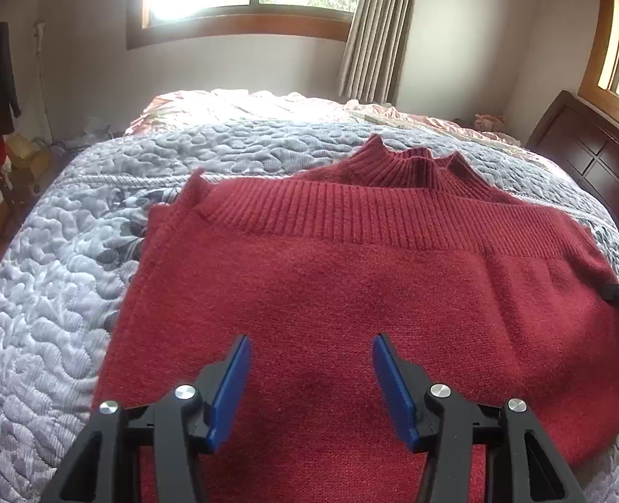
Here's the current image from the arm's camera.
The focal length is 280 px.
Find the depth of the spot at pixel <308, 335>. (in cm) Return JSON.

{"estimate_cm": 14.8}

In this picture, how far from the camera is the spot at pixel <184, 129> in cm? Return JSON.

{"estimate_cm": 31.4}

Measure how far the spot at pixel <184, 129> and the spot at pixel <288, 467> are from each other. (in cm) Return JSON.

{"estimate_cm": 37.6}

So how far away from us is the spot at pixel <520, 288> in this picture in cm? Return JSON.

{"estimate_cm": 17.8}

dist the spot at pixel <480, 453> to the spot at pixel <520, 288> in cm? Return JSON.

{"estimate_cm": 14.1}

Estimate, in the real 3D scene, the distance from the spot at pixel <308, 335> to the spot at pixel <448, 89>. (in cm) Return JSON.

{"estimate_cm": 191.4}

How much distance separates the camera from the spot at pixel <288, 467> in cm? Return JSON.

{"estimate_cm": 10.0}

